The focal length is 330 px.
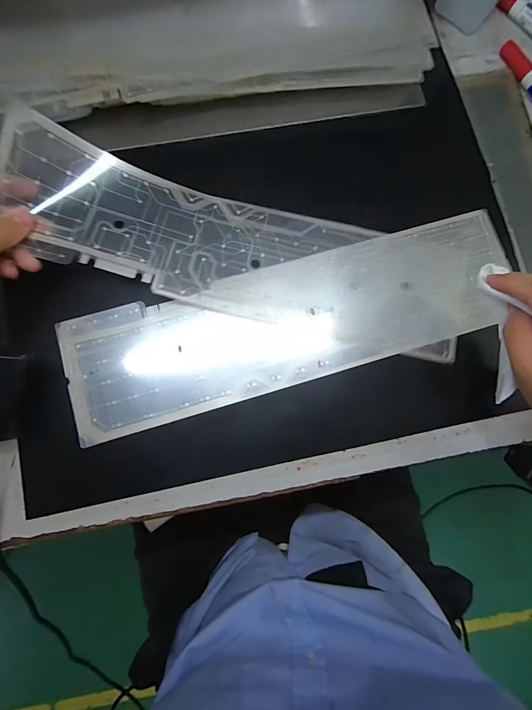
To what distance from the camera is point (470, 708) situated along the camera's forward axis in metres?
0.223

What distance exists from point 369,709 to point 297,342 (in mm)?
279

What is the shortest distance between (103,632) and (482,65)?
0.816 metres

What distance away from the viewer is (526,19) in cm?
36.1

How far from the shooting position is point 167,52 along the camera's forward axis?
0.317m

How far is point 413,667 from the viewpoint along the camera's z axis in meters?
0.272

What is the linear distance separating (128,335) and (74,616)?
1.239 feet

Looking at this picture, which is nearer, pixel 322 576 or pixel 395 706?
pixel 395 706

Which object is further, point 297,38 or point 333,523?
point 333,523

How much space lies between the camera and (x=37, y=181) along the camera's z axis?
27.3 cm

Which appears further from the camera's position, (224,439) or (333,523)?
(333,523)

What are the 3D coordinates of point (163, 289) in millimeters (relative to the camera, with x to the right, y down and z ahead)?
(-89, -57, 287)

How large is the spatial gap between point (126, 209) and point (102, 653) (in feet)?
1.752

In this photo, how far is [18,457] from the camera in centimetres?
27.6

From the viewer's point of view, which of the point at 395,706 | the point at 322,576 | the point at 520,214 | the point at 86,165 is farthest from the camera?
the point at 322,576

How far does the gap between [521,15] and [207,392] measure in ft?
1.729

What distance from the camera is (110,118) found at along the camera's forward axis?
32.1 centimetres

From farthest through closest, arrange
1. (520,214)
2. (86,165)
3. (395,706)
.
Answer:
1. (520,214)
2. (86,165)
3. (395,706)

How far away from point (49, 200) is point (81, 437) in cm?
20.3

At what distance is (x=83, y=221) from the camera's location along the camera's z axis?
0.939 ft

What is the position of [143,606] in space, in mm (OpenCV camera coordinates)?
(-176, 363, 477)

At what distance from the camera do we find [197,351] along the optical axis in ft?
0.965

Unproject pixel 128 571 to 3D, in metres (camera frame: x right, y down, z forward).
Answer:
(-0.198, 0.312, 0.478)
